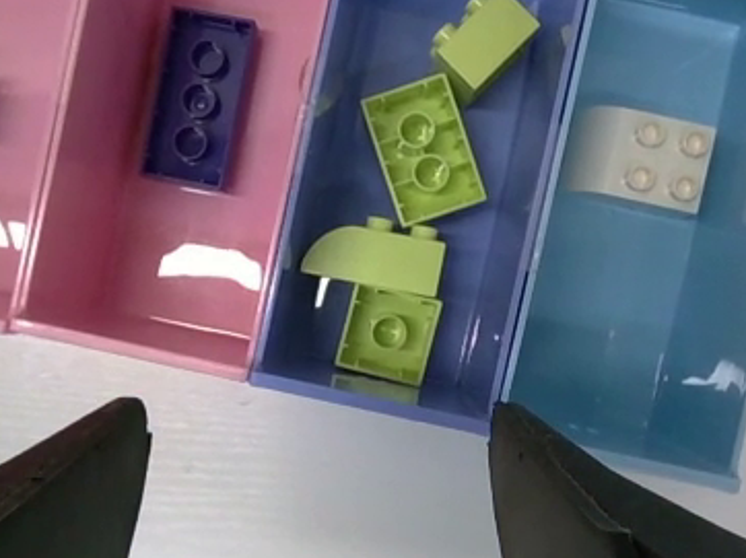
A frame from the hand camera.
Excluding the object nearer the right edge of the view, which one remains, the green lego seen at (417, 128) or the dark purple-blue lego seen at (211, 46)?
The dark purple-blue lego

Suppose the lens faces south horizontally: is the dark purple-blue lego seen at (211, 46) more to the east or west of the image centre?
East

